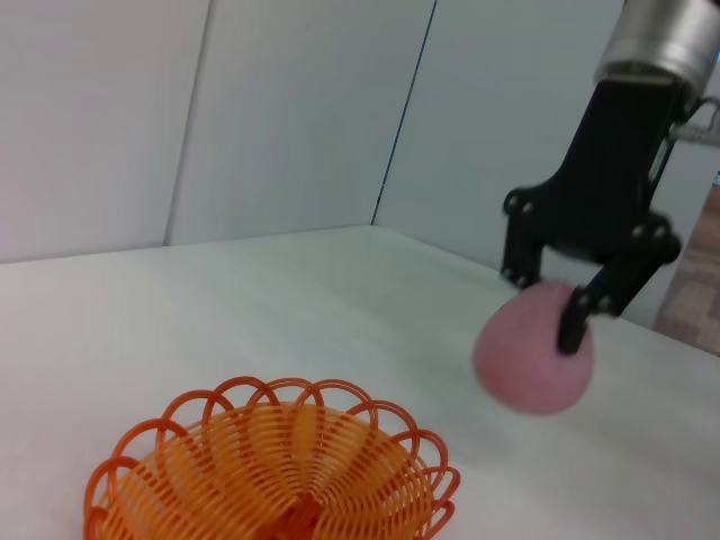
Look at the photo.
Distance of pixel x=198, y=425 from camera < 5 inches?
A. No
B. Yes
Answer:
A
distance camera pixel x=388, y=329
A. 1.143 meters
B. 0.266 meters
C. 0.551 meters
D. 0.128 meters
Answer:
C
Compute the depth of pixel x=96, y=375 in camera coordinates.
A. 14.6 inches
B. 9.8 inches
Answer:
A
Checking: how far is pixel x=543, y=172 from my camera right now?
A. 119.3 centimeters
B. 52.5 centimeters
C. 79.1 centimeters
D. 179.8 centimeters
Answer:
C
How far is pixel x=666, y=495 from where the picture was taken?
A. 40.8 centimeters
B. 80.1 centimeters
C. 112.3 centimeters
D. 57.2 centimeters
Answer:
A
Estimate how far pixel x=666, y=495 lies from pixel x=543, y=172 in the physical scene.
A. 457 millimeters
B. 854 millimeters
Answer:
A
